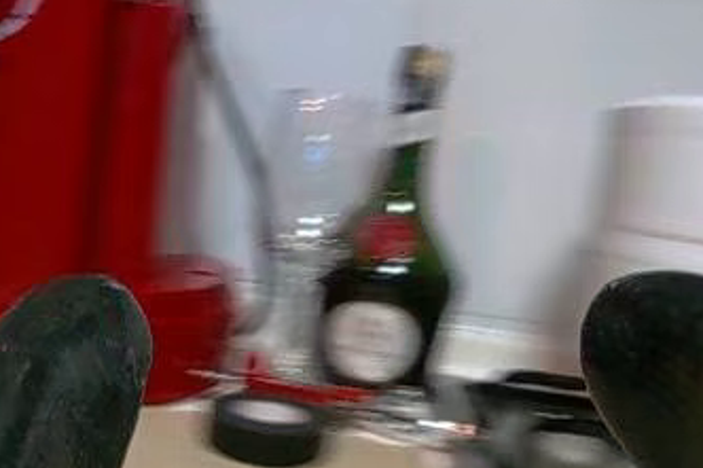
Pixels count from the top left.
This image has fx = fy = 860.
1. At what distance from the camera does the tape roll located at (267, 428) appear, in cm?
44.3 cm
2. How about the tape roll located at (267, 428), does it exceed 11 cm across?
no
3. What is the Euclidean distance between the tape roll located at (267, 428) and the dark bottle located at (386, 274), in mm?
170 mm
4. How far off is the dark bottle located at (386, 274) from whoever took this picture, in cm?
57.7 cm
